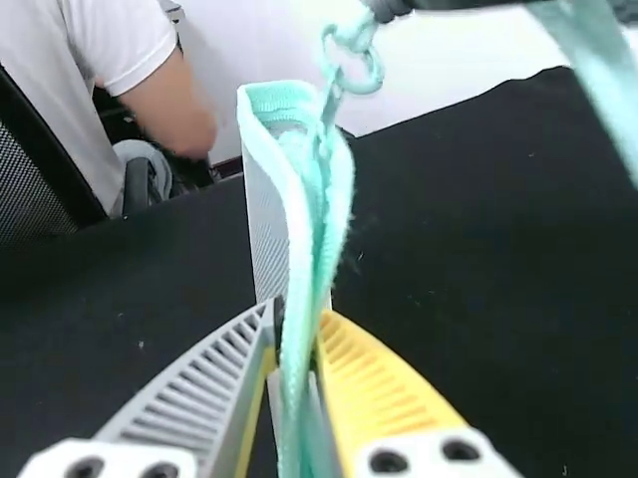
Is the camera more than 0.4 metres away from the surface at (591, 462)?
1: No
2: Yes
1: No
Is the surface at (592, 463) more distant from the camera than 0.11 metres?
1: Yes
2: No
1: Yes
How far from the camera would you say the surface at (408, 220) is?
1: 0.090 metres
2: 0.251 metres
3: 0.151 metres
4: 0.420 metres
4: 0.420 metres
For this image, determine the depth of the surface at (330, 387).
1: 0.147 metres
2: 0.333 metres
3: 0.098 metres
4: 0.221 metres
3: 0.098 metres
how far away is the surface at (615, 423) from the camera in this shot
1: 0.528 metres
2: 0.267 metres
3: 0.375 metres
4: 0.743 metres
2: 0.267 metres
